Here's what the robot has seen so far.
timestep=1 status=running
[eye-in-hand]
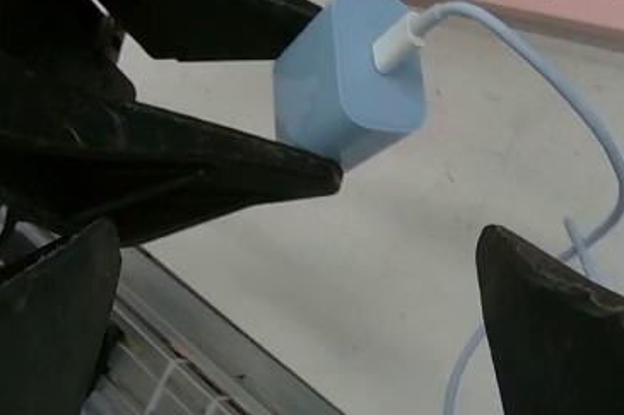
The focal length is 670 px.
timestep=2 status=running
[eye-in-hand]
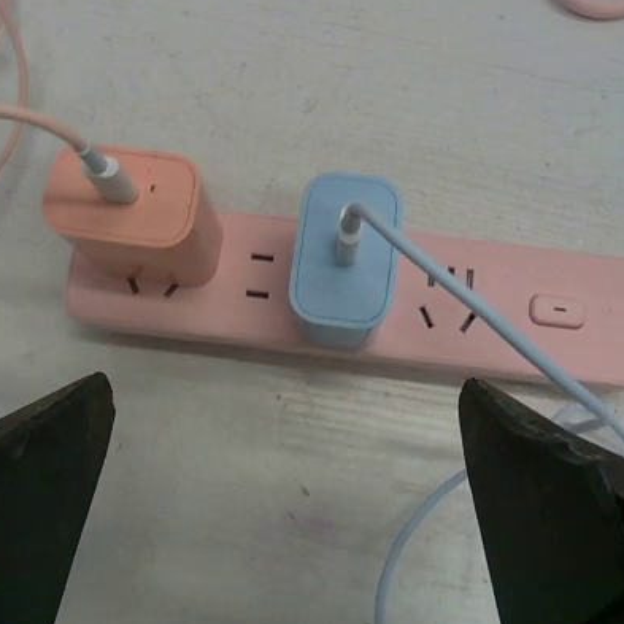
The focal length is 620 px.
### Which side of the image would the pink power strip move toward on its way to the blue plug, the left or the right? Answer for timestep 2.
Left.

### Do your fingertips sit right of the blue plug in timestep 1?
Nope.

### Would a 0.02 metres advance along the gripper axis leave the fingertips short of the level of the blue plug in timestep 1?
Yep.

